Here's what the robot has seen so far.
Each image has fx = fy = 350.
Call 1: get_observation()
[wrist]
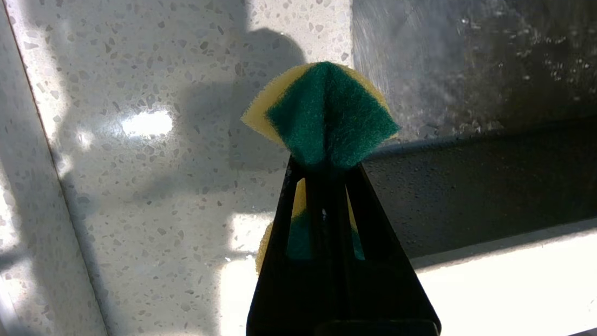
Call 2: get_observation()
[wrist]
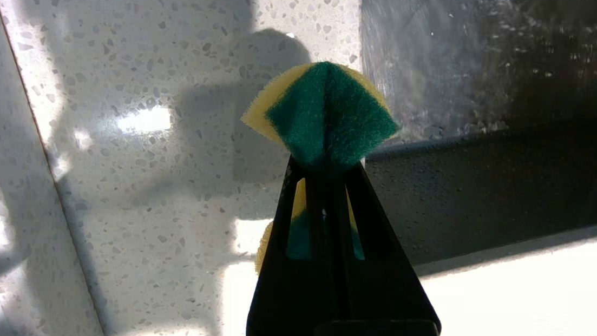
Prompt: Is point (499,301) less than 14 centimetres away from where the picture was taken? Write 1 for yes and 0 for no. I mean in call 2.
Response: 0

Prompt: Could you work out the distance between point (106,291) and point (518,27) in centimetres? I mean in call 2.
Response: 51 centimetres

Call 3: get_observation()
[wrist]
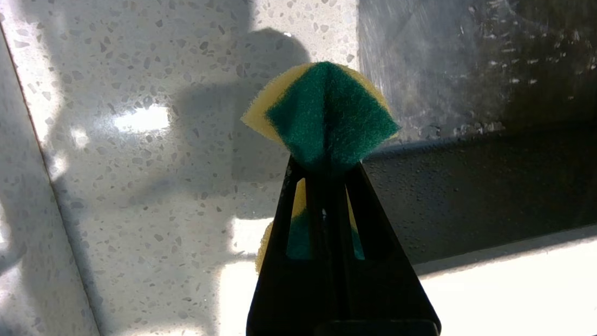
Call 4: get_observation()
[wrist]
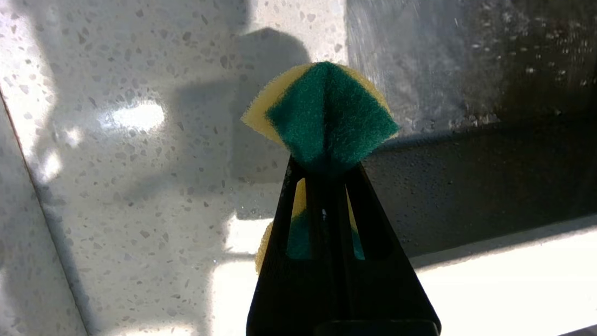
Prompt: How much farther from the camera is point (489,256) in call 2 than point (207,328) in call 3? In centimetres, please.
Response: 4 centimetres

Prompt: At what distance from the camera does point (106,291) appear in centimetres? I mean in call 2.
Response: 18 centimetres

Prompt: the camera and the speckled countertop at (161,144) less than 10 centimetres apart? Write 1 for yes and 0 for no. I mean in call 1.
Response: 0

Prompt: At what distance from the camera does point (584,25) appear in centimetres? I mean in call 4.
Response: 46 centimetres

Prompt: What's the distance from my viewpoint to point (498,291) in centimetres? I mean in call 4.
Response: 26 centimetres

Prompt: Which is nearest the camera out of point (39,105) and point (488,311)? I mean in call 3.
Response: point (39,105)

